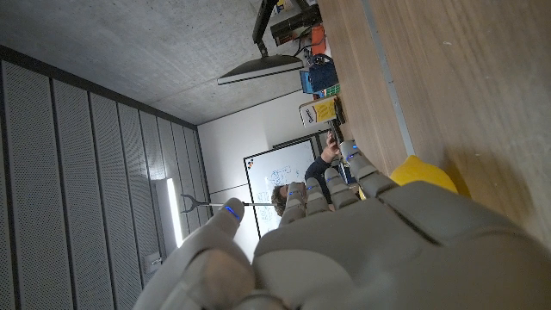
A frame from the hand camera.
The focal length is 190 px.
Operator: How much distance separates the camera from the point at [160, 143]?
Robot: 192.2 centimetres
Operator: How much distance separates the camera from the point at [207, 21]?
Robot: 113.9 centimetres
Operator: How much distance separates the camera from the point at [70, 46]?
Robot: 108.7 centimetres
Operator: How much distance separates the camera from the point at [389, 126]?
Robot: 28.4 centimetres
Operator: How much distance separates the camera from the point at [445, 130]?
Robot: 17.0 centimetres
